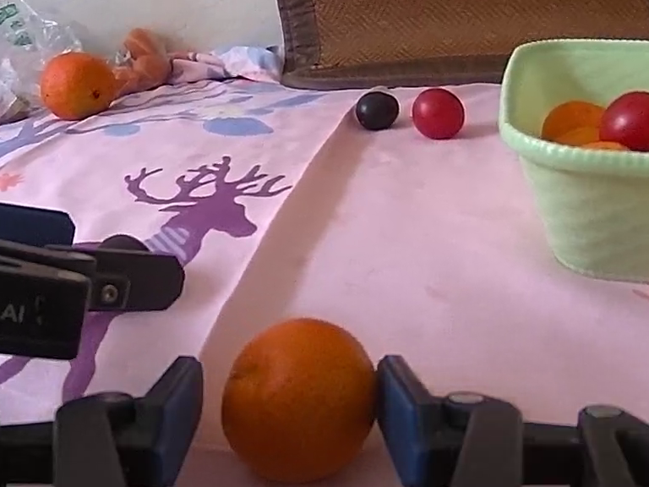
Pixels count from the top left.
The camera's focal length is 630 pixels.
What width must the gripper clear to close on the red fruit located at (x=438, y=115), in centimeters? Approximately 3.0 centimeters.
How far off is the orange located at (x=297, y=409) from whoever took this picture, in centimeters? Its depth is about 12.4 centimeters.
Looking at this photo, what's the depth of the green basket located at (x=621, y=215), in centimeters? It's roughly 18.0 centimeters from the lens.
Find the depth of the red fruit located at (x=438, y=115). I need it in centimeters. Close to 34.5 centimeters.
